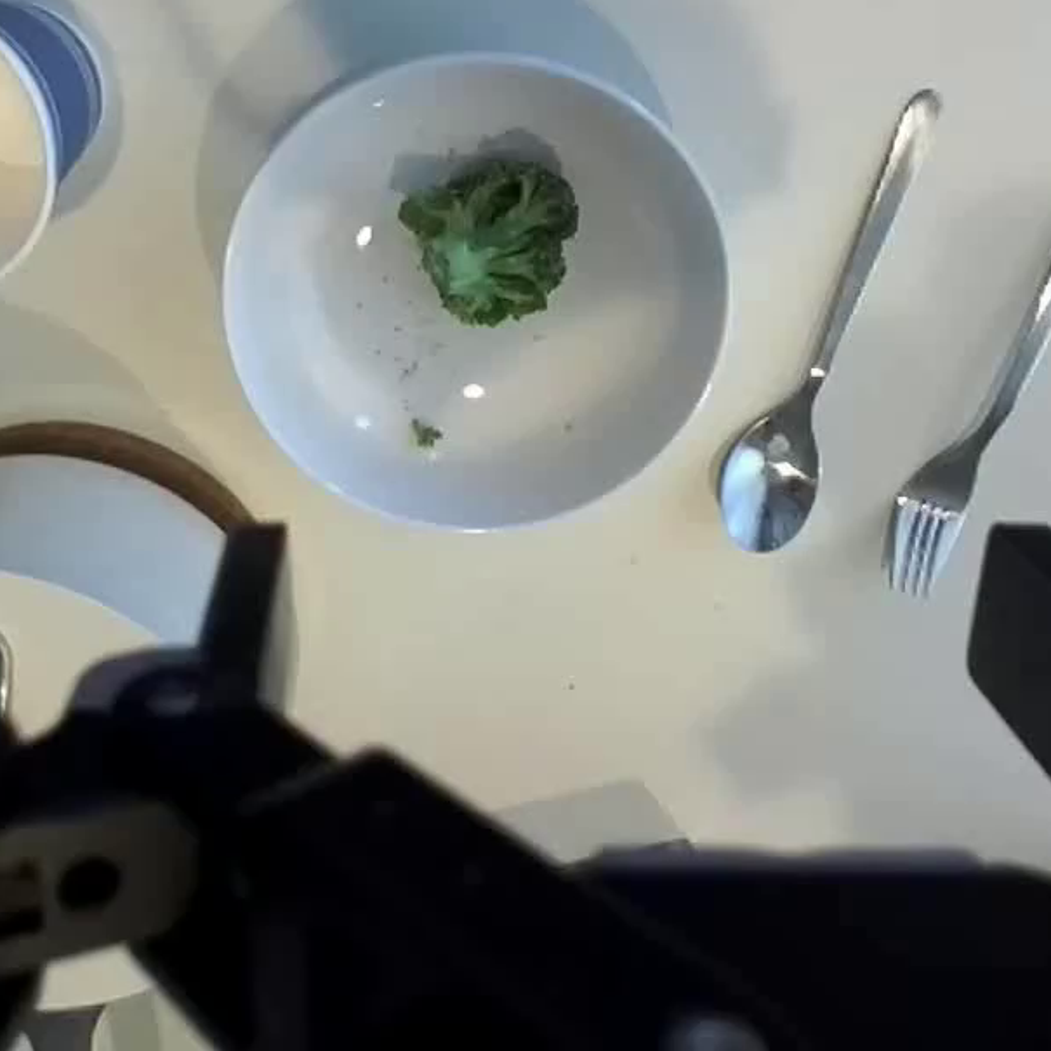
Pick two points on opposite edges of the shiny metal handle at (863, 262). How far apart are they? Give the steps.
Real size ≈ 11.7 cm
Opposite edges: (819, 380), (929, 91)
Size in pixels = √((929 - 819)² + (380 - 91)²) = 309 px
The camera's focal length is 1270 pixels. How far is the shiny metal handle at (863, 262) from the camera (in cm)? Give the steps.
Depth = focal length × real size / size in pixels = 1270 × 11.7 / 309 = 48.1 cm
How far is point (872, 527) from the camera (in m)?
0.547
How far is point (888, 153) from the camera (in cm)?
48.0
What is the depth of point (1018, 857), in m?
0.617
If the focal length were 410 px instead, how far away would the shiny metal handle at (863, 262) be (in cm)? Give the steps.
Depth = focal length × real size / size in pixels = 410 × 11.7 / 309 = 15.5 cm
